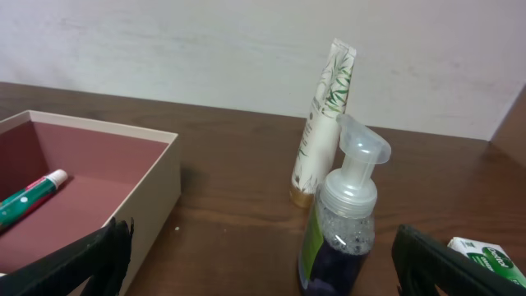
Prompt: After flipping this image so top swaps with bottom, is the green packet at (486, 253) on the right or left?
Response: right

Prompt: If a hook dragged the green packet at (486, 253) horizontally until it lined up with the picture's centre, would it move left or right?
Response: left

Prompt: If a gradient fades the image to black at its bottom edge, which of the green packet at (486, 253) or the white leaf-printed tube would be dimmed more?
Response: the green packet

